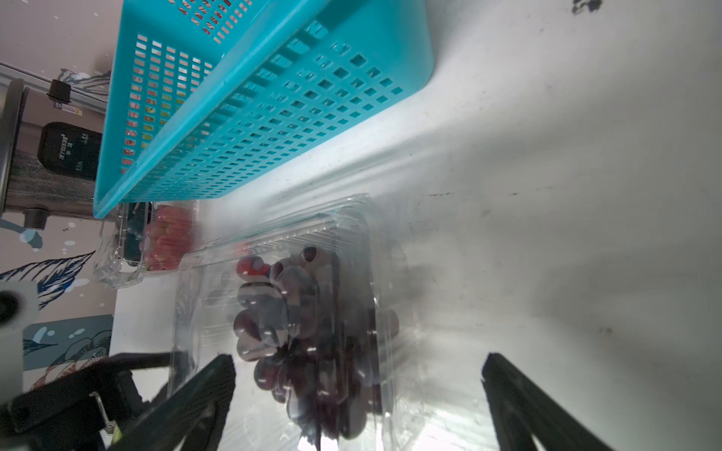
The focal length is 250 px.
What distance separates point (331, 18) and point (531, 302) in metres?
0.14

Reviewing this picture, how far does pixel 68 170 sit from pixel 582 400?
2.039ft

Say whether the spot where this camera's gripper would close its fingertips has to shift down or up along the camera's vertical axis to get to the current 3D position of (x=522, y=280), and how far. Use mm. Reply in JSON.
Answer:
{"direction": "up", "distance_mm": 25}

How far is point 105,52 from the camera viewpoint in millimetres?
488

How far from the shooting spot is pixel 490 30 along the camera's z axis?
142mm

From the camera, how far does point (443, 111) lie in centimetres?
15.2

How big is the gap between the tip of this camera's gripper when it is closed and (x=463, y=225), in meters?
0.09

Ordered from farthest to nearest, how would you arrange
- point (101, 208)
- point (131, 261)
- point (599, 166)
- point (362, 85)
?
point (131, 261)
point (101, 208)
point (362, 85)
point (599, 166)

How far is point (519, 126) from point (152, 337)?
1.756 feet

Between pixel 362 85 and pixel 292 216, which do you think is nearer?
pixel 362 85

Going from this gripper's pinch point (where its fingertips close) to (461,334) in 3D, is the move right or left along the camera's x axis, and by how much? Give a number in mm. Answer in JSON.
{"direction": "right", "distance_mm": 53}

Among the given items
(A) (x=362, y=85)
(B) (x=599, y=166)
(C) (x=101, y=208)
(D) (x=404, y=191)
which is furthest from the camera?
(C) (x=101, y=208)

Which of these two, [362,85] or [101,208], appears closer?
[362,85]

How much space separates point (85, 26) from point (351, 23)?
0.63 metres

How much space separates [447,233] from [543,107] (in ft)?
0.24

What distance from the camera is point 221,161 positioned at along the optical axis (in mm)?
194

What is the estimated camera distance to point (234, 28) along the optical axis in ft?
1.04

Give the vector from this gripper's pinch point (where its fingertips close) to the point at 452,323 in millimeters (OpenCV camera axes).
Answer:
(50, 0, 41)

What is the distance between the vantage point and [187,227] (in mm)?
348

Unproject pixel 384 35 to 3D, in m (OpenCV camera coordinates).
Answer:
(0.011, -0.074, 0.107)

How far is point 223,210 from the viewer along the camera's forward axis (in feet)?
1.01

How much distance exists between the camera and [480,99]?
5.55 inches

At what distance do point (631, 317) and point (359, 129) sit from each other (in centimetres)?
17.2

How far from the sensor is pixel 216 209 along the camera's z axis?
1.042ft

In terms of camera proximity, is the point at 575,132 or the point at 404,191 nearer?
the point at 575,132

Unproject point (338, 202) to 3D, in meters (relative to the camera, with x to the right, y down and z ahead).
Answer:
(-0.015, -0.014, 0.192)

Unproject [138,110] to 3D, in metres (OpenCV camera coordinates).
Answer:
(-0.247, -0.117, 0.283)
